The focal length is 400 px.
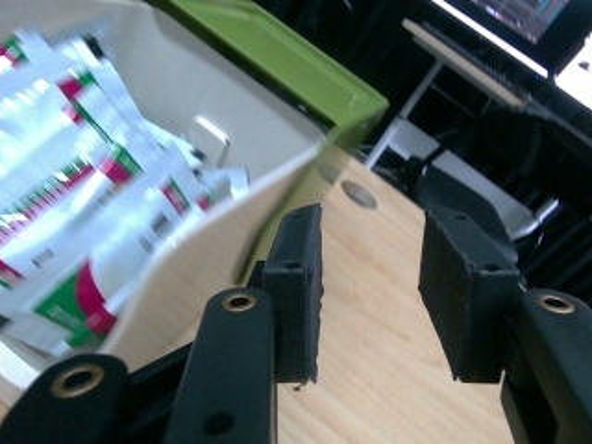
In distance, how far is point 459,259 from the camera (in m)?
0.075

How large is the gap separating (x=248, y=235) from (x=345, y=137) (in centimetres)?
8.1

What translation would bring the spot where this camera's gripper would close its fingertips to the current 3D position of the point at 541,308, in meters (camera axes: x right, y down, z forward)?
(0.021, 0.008, -0.049)

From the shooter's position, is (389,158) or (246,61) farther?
(389,158)

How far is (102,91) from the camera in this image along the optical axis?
17.0 centimetres

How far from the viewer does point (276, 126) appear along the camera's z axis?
224mm

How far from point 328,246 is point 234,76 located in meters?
0.176

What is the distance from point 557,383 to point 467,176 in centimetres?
163.8

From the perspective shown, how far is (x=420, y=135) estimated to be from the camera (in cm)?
189.3

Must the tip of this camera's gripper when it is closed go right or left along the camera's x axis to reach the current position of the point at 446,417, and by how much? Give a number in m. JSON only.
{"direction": "right", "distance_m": 0.085}

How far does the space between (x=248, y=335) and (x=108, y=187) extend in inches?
4.92

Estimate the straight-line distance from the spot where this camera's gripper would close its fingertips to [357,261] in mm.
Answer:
252

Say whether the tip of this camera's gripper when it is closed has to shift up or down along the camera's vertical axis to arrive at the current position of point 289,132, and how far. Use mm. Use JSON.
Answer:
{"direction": "up", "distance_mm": 56}

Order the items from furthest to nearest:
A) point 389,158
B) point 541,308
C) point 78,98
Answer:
point 389,158
point 78,98
point 541,308

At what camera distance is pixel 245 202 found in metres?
0.143

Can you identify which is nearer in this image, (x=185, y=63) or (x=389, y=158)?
(x=185, y=63)

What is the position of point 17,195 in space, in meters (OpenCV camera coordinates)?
(-0.098, -0.010, 0.151)

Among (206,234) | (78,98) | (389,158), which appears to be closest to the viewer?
(206,234)

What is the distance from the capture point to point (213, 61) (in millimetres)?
228

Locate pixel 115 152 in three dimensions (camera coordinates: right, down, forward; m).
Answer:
(-0.072, -0.028, 0.169)

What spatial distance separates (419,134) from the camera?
6.223ft

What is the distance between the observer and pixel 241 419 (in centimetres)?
4.6

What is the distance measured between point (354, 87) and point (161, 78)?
132mm

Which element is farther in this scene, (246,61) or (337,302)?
(337,302)

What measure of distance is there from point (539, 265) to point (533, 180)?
1253 mm

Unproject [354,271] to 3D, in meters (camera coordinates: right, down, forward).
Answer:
(0.051, 0.042, 0.344)

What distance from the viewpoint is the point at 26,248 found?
148 mm
